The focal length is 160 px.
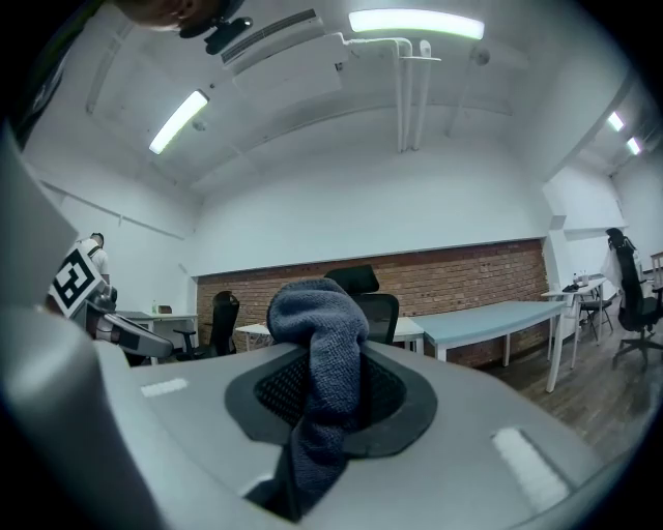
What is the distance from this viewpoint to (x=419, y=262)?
5.033ft

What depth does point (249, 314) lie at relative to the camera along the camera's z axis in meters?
1.968

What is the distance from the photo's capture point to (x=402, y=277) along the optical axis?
61.27 inches

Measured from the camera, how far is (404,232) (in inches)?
59.45

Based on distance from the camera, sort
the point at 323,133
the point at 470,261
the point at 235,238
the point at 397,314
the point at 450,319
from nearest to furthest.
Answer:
the point at 397,314 < the point at 450,319 < the point at 470,261 < the point at 323,133 < the point at 235,238

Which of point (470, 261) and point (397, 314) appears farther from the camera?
point (470, 261)

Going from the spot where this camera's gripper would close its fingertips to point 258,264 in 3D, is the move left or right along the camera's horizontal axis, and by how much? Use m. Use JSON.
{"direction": "left", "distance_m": 0.980}

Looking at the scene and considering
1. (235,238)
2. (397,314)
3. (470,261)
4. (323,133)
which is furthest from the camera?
(235,238)

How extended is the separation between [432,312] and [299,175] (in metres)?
2.346

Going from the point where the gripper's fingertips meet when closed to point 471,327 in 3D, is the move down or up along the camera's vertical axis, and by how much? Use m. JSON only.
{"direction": "down", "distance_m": 0.343}

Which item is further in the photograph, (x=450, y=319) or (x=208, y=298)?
(x=208, y=298)

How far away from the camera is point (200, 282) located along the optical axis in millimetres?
2408

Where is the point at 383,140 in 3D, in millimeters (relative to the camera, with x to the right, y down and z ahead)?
(673, -1696, 1761)

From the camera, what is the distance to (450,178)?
1.451 meters

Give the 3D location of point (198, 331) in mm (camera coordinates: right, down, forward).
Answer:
(-2510, 1248, 2220)

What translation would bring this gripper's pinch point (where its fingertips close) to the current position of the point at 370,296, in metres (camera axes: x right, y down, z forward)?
(0.198, 0.119, 0.707)

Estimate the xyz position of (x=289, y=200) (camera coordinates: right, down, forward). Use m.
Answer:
(-0.595, -0.849, 1.951)

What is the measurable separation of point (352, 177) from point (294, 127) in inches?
40.23

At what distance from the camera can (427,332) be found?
0.855m

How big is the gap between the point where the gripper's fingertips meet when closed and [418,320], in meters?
1.437

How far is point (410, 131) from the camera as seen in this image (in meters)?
1.425

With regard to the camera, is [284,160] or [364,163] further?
[284,160]

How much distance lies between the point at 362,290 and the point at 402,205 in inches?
47.53

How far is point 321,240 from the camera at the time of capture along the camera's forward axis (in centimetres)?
173.1

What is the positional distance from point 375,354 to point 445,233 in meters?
1.759

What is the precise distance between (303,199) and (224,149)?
1.588m

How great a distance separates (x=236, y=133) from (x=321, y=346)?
273.8 cm
